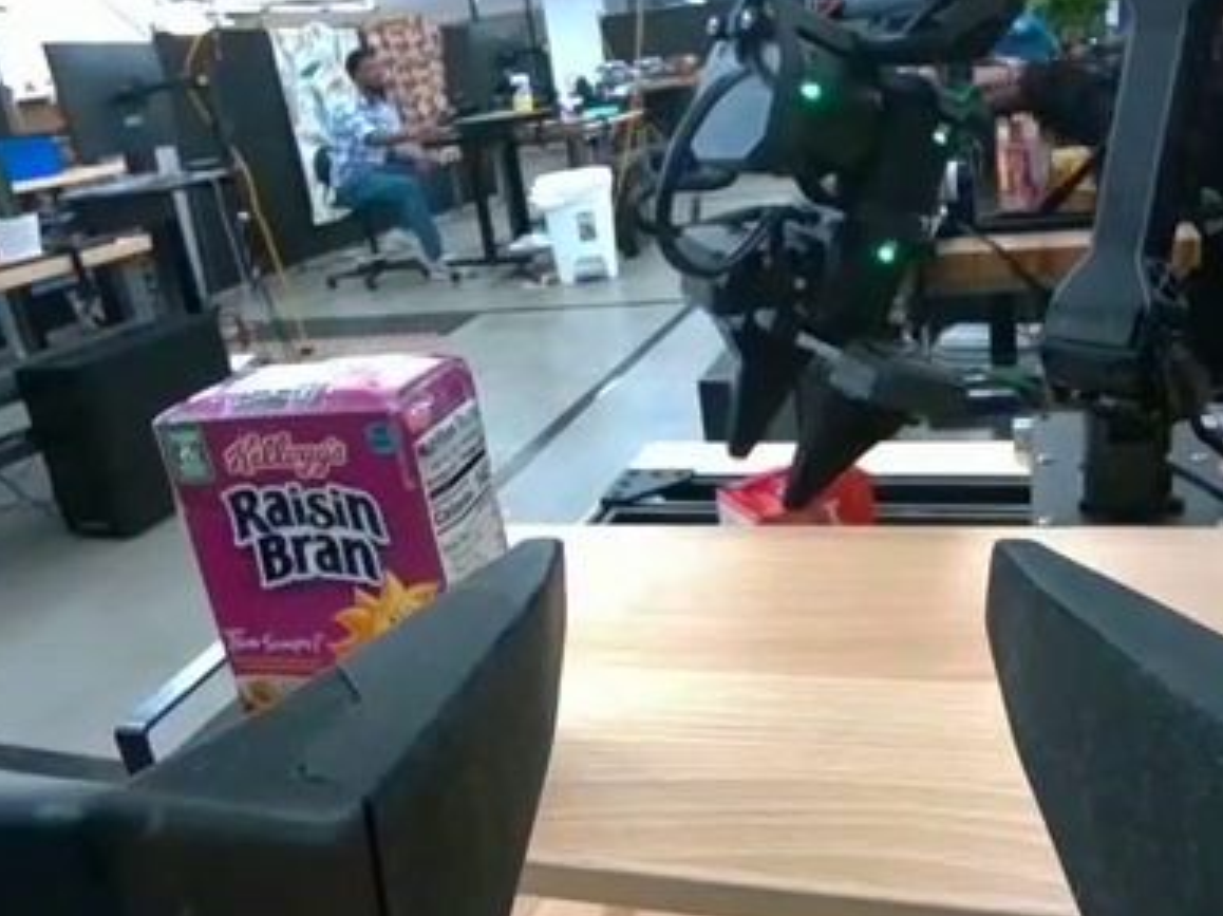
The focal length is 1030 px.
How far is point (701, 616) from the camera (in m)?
0.372
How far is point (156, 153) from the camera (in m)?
3.999
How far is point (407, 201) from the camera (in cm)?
487.5
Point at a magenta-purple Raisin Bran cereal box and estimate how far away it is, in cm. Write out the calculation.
Pixel: (327, 451)
Edge pixels: (198, 557), (485, 466)
Size in pixels = sqrt((485 - 198)**2 + (557 - 466)**2) = 301 px
Real size ~ 7.9 cm
Distance = focal length * real size / size in pixels = 1030 * 7.9 / 301 = 27.0 cm
